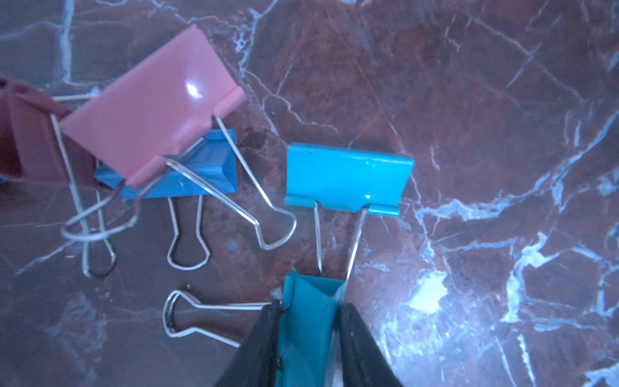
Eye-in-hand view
<question>Tell me the distance between the camera and the spot at pixel (373,254).</question>
<answer>10.3cm.</answer>
<question>Tell me the distance from the viewpoint to the spot at pixel (203,120).</question>
<answer>8.3cm.</answer>
<question>From where this photo was taken, how far away is the spot at pixel (472,280)?</question>
<answer>10.2cm.</answer>
<question>I'm checking: the spot at pixel (430,220) further than 20cm from the camera?</question>
<answer>Nope.</answer>
